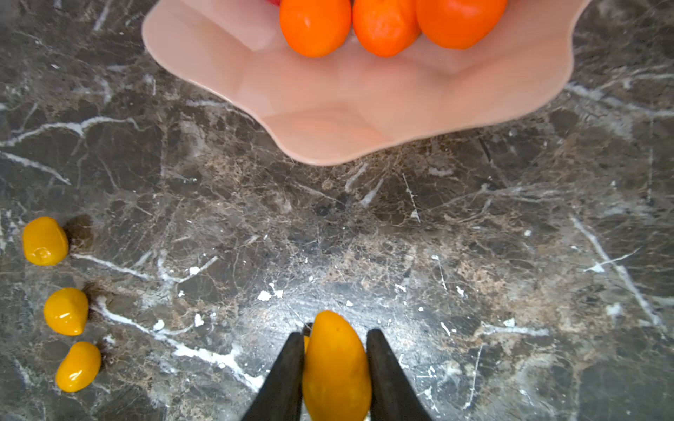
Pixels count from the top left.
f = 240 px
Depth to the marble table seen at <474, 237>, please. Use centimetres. around 16.3 cm
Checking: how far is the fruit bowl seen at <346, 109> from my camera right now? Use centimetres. around 14.2 cm
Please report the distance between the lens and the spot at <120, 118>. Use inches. around 7.9 in
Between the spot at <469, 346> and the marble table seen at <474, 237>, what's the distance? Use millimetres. around 73 mm
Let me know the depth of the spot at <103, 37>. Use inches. around 7.9 in
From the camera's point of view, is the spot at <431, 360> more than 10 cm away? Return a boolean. true
